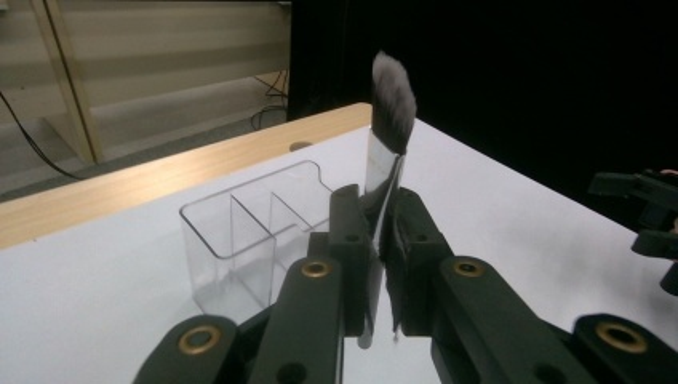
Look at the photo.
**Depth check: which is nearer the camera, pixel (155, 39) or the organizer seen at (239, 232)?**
organizer seen at (239, 232)

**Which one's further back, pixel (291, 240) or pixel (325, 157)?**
pixel (325, 157)

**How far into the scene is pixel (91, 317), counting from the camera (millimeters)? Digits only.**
275

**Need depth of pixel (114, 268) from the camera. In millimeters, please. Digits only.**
313

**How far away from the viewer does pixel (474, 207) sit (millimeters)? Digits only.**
487

